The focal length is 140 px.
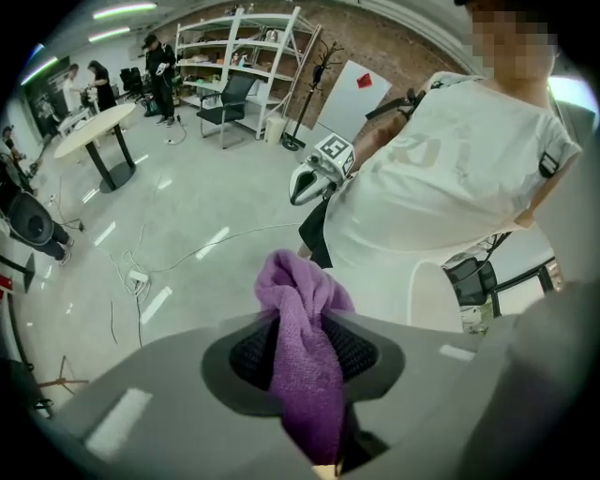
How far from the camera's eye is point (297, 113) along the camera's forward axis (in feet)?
6.305

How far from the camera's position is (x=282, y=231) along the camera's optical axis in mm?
1393

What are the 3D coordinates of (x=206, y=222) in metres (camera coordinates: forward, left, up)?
(1.150, 0.844, 0.157)

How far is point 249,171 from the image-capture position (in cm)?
162.0

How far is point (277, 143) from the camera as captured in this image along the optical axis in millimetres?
2116

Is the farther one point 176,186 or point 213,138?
point 213,138

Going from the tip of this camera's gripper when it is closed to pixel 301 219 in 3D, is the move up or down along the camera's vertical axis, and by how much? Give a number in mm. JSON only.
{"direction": "up", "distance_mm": 275}

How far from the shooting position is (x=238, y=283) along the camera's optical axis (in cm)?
103.3

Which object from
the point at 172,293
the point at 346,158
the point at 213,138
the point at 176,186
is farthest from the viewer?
the point at 213,138

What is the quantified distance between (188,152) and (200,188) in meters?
0.781

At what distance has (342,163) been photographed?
28.7cm

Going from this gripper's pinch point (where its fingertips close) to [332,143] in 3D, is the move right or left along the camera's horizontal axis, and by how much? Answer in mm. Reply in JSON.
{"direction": "right", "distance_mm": 69}

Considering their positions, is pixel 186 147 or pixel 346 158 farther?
pixel 186 147

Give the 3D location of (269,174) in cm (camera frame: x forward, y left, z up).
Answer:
(170.4, 38.6, 83.8)

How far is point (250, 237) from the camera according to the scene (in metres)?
1.242

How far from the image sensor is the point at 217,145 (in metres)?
1.643

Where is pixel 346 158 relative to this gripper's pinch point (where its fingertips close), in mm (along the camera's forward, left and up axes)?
(174, -97, 235)

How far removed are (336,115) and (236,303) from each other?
2.092 meters

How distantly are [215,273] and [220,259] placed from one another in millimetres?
124

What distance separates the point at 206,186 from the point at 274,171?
87.2cm

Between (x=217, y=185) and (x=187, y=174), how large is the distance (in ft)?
1.338

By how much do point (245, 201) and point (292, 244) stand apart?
0.676 m

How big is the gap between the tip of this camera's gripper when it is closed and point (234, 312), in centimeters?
106.9

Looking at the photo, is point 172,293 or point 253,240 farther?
point 253,240

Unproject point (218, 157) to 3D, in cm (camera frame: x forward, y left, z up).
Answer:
(155.8, 106.0, 109.2)

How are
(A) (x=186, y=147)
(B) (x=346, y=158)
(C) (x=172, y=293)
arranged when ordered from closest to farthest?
(B) (x=346, y=158) → (C) (x=172, y=293) → (A) (x=186, y=147)

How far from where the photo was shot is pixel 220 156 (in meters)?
1.578
